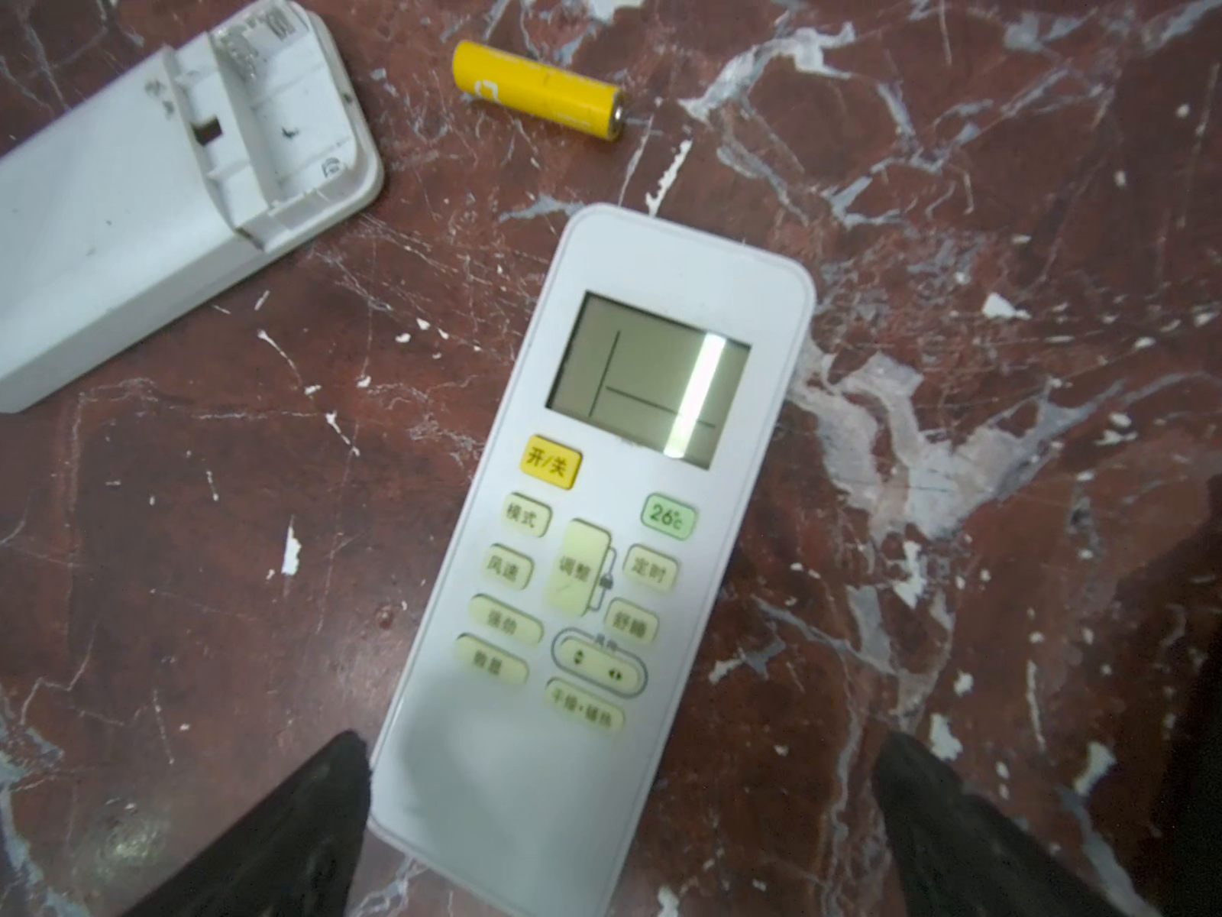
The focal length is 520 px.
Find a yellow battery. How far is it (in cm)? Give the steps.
Pixel: (541, 90)
Endpoints: (454, 61), (624, 117)
Span in pixels = √((624 - 454)² + (117 - 61)²) = 179 px
True span ≈ 4.4 cm
Distance = focal length · true span / span in pixels = 520 · 4.4 / 179 = 12.8 cm
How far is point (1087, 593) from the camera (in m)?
0.11
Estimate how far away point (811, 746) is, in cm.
11.1
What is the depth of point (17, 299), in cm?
12.8
